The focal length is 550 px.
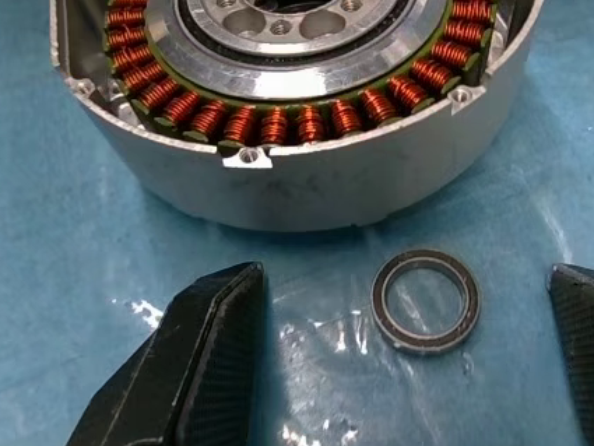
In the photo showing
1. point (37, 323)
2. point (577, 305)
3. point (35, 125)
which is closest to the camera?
point (577, 305)

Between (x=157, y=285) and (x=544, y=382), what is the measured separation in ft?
0.24

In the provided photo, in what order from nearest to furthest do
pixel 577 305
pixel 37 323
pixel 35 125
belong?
pixel 577 305 < pixel 37 323 < pixel 35 125

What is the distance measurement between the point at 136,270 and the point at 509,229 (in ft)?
0.24

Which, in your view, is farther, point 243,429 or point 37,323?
point 37,323

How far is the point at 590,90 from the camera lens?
122 mm

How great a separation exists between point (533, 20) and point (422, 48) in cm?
2.0

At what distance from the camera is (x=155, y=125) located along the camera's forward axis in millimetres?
103

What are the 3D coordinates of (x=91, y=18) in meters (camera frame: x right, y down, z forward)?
(-0.042, -0.042, 0.119)

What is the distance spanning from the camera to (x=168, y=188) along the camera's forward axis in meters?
0.10

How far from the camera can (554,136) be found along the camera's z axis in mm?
116

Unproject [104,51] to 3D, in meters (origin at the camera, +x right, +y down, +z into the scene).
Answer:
(-0.037, -0.033, 0.111)

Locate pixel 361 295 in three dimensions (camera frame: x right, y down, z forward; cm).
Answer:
(1.2, 1.4, 10.4)

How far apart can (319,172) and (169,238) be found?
1.62 inches

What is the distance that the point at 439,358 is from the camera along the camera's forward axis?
0.10m

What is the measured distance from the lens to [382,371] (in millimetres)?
96

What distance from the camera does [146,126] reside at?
0.349ft

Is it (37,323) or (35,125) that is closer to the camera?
(37,323)

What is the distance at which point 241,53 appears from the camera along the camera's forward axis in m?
0.10

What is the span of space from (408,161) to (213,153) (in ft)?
0.10

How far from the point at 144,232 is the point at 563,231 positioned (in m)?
0.09

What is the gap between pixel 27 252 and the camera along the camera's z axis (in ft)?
0.39

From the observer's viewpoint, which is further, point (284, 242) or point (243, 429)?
point (284, 242)
